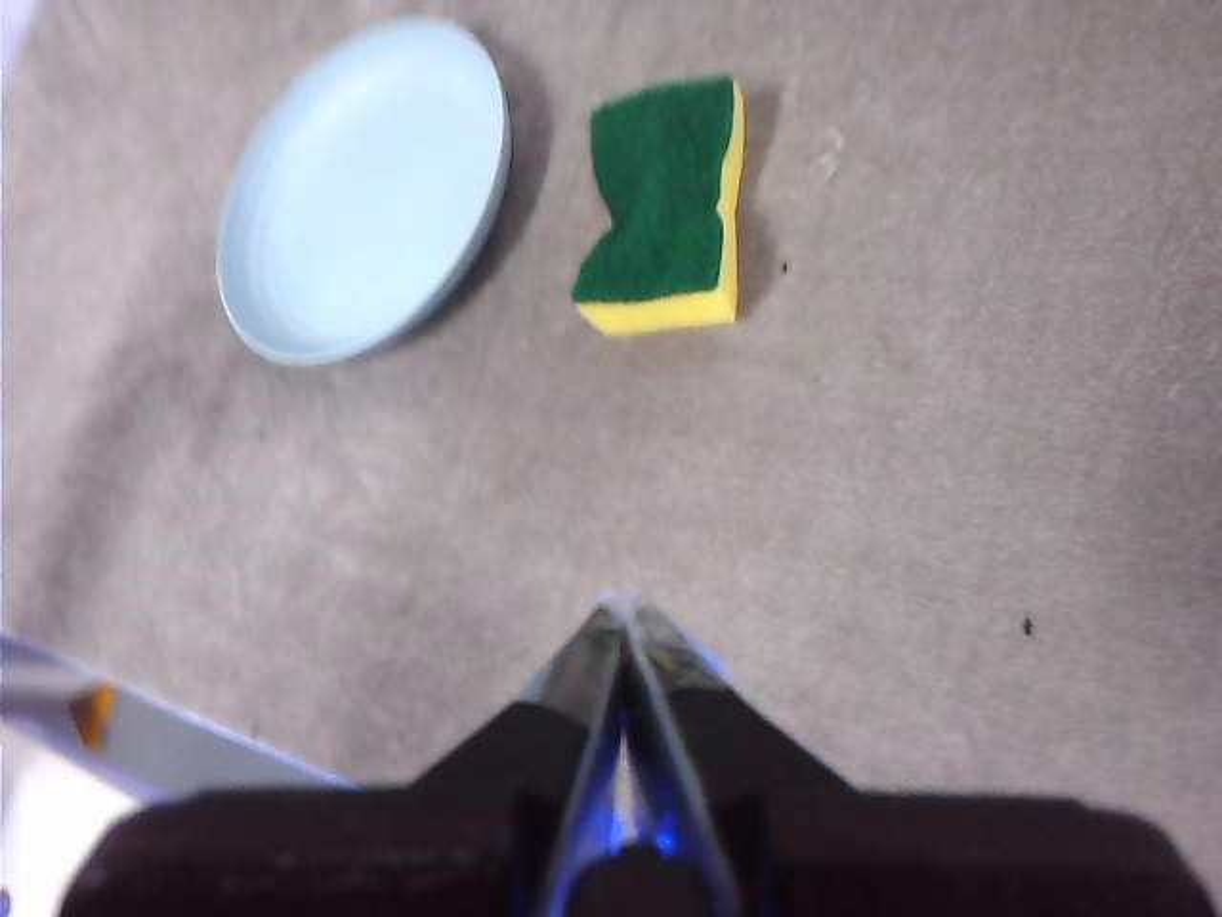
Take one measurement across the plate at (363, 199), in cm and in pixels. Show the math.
Real size: about 19.7 cm
Opposite edges: (249, 343), (481, 47)
Apparent size = sqrt((481 - 249)^2 + (343 - 47)^2) = 376 px
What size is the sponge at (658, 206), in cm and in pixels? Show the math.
Real size: about 10.3 cm
Opposite edges: (653, 329), (664, 85)
Apparent size = sqrt((664 - 653)^2 + (329 - 85)^2) = 244 px
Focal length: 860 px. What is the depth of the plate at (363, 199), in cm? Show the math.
Depth = focal length * real size / apparent size = 860 * 19.7 / 376 = 45.1 cm
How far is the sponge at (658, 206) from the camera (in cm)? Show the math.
Depth = focal length * real size / apparent size = 860 * 10.3 / 244 = 36.3 cm
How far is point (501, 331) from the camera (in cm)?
41.5
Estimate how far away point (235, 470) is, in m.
0.477
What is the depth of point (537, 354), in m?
0.401
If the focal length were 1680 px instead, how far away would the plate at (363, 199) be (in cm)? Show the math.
Depth = focal length * real size / apparent size = 1680 * 19.7 / 376 = 88.0 cm
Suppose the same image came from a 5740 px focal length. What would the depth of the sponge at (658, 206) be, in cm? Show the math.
Depth = focal length * real size / apparent size = 5740 * 10.3 / 244 = 242.3 cm
